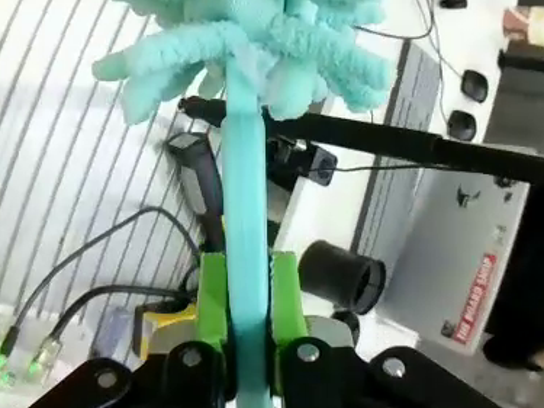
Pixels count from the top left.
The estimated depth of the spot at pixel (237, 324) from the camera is 4.9 inches.
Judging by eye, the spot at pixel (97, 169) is 22.9 inches from the camera.
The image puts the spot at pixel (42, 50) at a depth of 19.5 inches.
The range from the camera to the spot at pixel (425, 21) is 32.1 inches.
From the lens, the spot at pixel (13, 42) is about 18.5 inches away.
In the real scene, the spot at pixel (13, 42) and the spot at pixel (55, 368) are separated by 14.4 inches, point to point.
